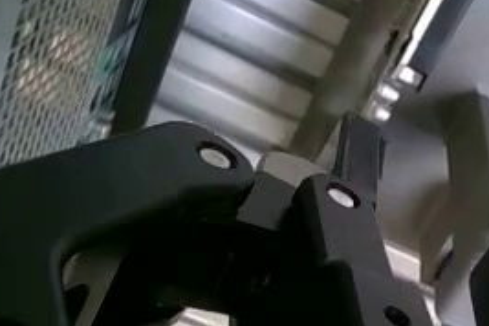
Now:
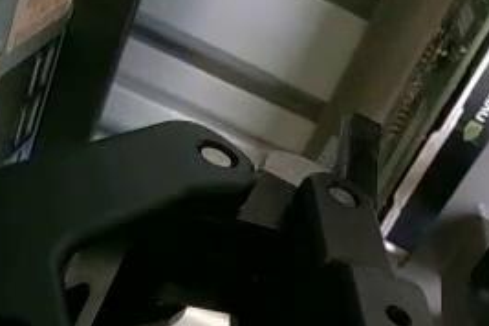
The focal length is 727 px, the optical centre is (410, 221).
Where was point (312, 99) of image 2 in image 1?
out of view
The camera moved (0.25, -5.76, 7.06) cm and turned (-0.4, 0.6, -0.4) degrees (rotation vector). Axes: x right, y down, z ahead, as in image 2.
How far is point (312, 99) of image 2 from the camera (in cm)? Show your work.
Same point in image 1: out of view, so can't triangulate
Depth by eye ~ 24.0 cm
